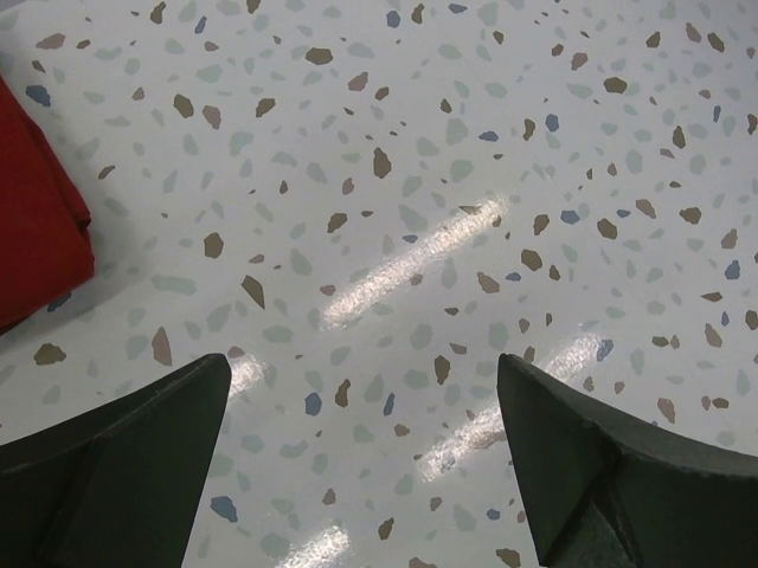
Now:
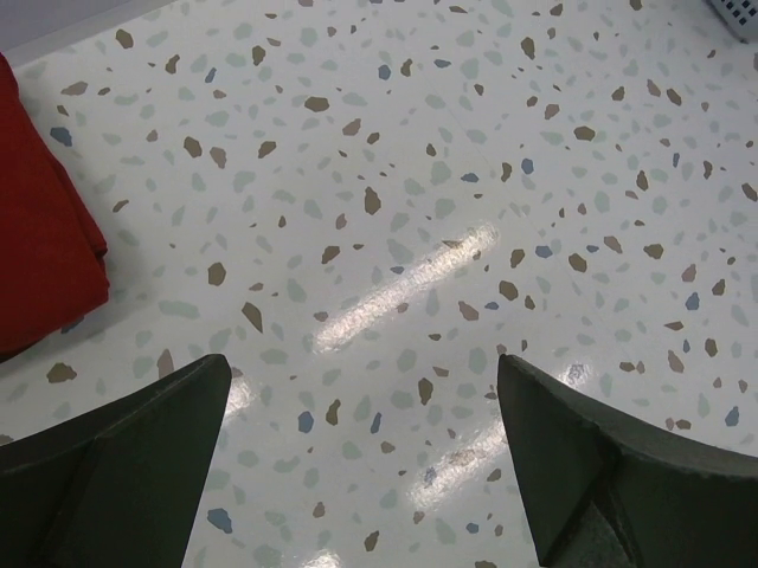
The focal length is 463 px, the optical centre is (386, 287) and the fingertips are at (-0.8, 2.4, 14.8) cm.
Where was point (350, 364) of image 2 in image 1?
[359, 341]
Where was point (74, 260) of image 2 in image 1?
[54, 233]
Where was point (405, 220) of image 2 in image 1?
[418, 184]
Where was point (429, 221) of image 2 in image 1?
[444, 185]
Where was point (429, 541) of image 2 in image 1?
[447, 528]
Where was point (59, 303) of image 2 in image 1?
[40, 279]
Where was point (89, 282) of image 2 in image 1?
[72, 256]
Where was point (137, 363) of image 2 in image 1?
[131, 343]
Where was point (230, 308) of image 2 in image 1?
[229, 282]
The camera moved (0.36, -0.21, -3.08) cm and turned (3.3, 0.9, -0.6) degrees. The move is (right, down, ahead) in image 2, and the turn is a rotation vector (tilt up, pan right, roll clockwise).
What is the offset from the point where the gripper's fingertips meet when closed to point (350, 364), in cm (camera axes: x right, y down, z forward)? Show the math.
Match in image 1: (359, 341)
Lens distortion: small
With the camera's turn undone = (359, 341) rotated by (-3.3, -0.9, 0.6) degrees = (351, 368)
Parallax in y = 368 − 364 = 4 px, too small to triangulate
Depth by eye ≈ 36.2 cm
Right of the camera = (x − centre x) × depth / focal length = (350 − 386) × 36.2 / 463 = -2.8 cm
Down from the camera = (y − centre y) × depth / focal length = (364 − 287) × 36.2 / 463 = 6.0 cm
From the fingertips = (right, down, depth) − fingertips = (-2.8, 6.0, 36.2) − (-0.8, 2.4, 14.8) = (-2.0, 3.6, 21.4) cm
Between the fingers? no
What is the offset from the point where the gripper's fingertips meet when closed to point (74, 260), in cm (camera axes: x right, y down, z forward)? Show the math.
Match in image 1: (54, 233)
Lens distortion: small
With the camera's turn undone = (54, 233) rotated by (-3.3, -0.9, 0.6) degrees = (45, 256)
Parallax in x = 45 − 74 = -29 px
Pixels from centre = 45 − 386 = -341 px
Depth = (focal length × move right − pixels from centre × move ahead) / parallax = (463 × 0.36 − (-341) × (-3.08)) / (-29) = (166.68 − 1050.28) / (-29) = -883.6 / (-29) = 30.5 cm
Right of the camera ≈ -20.9 cm
Down from the camera ≈ -1.8 cm
From the fingertips = (right, down, depth) − fingertips = (-20.9, -1.8, 30.5) − (-0.8, 2.4, 14.8) = (-20.1, -4.2, 15.7) cm
Between the fingers? no
